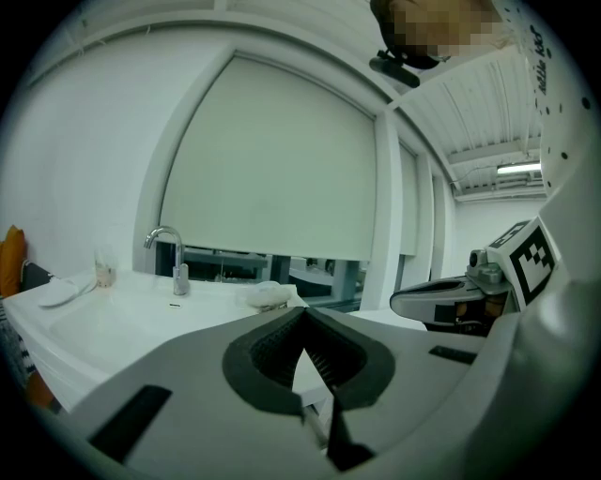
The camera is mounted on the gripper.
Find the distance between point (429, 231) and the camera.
about 1.49m

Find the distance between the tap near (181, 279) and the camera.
about 0.39m

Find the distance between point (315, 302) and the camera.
about 1.36m

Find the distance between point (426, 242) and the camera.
about 1.51m

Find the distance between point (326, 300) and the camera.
about 1.44m

